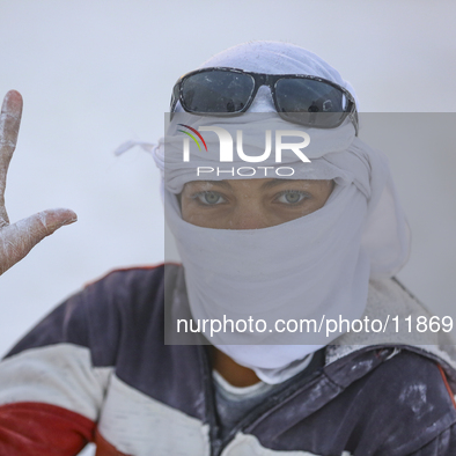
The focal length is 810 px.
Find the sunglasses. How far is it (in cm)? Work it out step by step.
Pixel: (284, 90)
Edge pixels: (175, 86), (355, 107)
Apparent span = √((355 − 175)² + (107 − 86)²) = 181 px
Physical span ≈ 15.1 cm
Distance from the camera = focal length × physical span ÷ apparent span = 810 × 15.1 ÷ 181 = 67.6 cm
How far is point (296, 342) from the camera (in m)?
0.68
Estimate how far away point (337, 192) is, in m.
0.68
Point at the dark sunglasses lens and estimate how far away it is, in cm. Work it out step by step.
Pixel: (217, 92)
Edge pixels: (182, 94), (254, 87)
Apparent span = √((254 − 182)² + (94 − 87)²) = 72 px
Physical span ≈ 6.1 cm
Distance from the camera = focal length × physical span ÷ apparent span = 810 × 6.1 ÷ 72 = 68.6 cm
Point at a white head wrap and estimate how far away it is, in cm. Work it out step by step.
Pixel: (298, 245)
Edge pixels: (274, 382), (304, 51)
Apparent span = √((304 − 274)² + (382 − 51)²) = 332 px
Physical span ≈ 28.5 cm
Distance from the camera = focal length × physical span ÷ apparent span = 810 × 28.5 ÷ 332 = 69.5 cm
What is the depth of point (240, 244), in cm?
68.0
